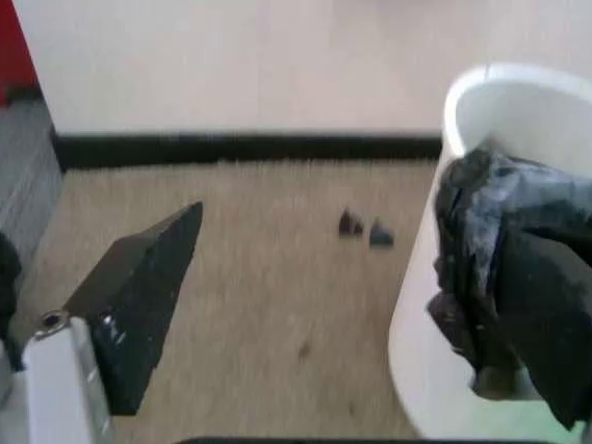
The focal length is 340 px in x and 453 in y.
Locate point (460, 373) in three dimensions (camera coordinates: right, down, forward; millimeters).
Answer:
(160, 110, 322)

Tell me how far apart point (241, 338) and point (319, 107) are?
337 millimetres

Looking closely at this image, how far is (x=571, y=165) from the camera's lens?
0.376m

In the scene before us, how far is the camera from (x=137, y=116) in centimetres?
56.9

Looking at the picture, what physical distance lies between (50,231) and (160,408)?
29.3 centimetres

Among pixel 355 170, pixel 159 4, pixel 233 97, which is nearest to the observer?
pixel 159 4

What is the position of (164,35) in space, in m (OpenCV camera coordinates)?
(-0.197, -0.211, 0.507)

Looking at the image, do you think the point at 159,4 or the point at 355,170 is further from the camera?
the point at 355,170

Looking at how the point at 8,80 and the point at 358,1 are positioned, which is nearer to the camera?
the point at 358,1

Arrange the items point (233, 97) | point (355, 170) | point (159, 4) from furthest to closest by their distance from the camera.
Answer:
point (355, 170) > point (233, 97) > point (159, 4)

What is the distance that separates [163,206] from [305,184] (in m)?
0.258

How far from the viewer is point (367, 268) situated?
559 millimetres

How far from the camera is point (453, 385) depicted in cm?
33.4

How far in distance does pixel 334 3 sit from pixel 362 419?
0.452 meters

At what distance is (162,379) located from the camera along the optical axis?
1.362 feet

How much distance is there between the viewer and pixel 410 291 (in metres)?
0.387

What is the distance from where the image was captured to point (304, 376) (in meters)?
0.437

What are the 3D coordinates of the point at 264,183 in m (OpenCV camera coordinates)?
(-0.058, -0.055, 0.642)

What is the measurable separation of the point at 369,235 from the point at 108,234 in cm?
43.0

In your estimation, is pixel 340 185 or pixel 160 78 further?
pixel 340 185

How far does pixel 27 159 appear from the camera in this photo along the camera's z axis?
1.979ft

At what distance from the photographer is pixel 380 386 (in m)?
0.441

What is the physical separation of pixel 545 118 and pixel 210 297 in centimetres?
45.6
